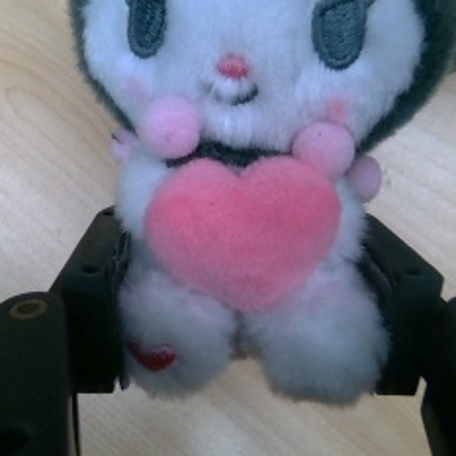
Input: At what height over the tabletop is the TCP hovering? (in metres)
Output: 0.070 m
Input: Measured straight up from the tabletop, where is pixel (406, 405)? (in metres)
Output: 0.000 m
